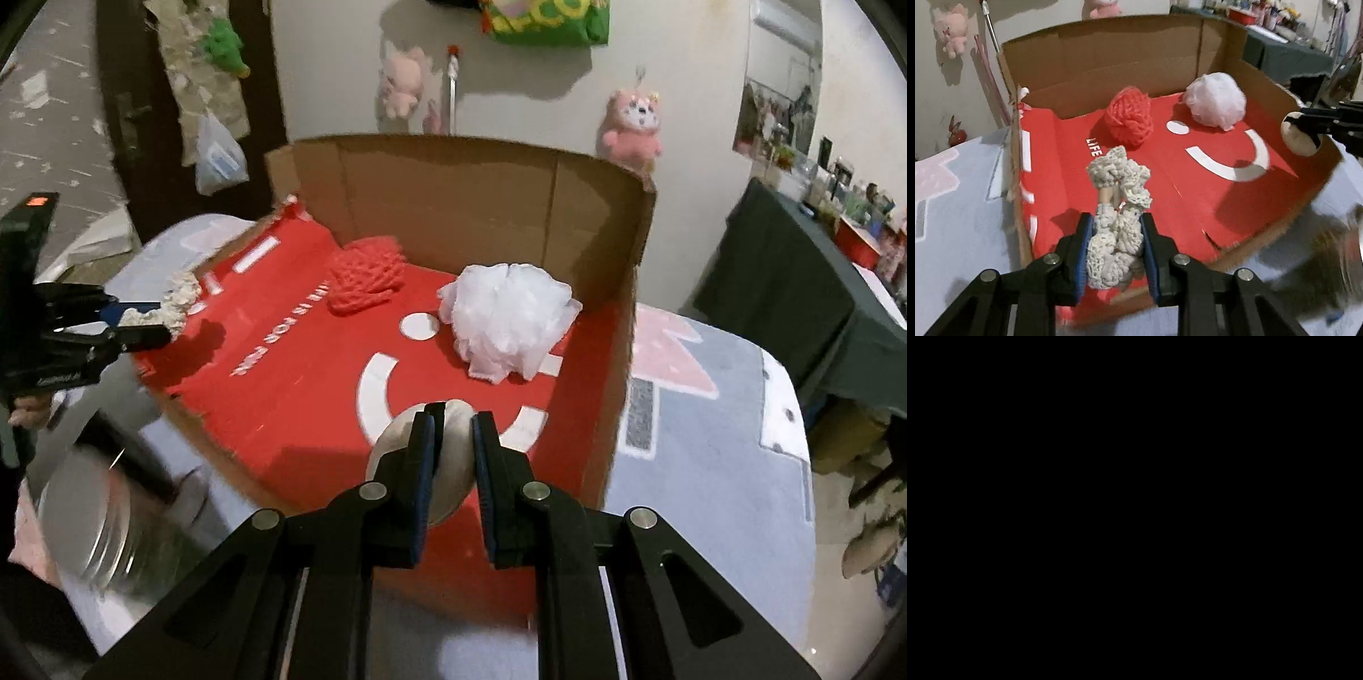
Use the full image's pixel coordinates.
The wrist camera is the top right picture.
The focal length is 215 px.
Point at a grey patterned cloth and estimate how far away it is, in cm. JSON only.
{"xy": [934, 201], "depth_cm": 21.4}
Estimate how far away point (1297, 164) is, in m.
0.23
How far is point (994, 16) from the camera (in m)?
0.71
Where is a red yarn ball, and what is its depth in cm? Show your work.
Position in the image: (1129, 120)
Opposite edges: (1110, 100), (1150, 135)
Apparent size = sqrt((1150 - 1110)^2 + (135 - 100)^2) = 53 px
True size ≈ 6.3 cm
Depth = focal length * true size / apparent size = 215 * 6.3 / 53 = 25.6 cm
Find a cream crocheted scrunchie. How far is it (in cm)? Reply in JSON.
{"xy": [1115, 201], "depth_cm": 12.0}
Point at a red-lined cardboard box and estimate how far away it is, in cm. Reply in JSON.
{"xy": [1219, 201], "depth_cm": 20.7}
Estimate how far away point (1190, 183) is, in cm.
22.5
